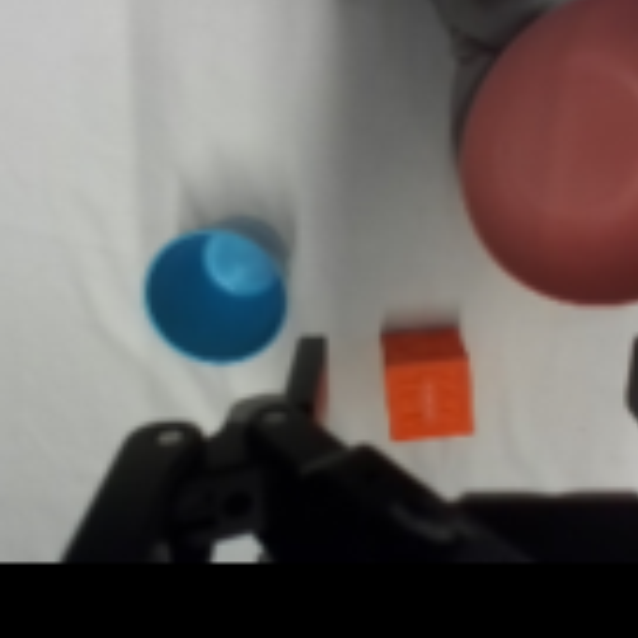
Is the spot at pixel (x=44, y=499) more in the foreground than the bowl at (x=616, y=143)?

no

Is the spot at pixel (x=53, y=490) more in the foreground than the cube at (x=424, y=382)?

no

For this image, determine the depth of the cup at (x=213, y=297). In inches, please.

15.5 in

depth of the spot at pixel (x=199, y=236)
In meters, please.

0.375 m

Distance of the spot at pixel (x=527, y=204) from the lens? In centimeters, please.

35.7 cm

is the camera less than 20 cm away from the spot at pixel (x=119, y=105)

no

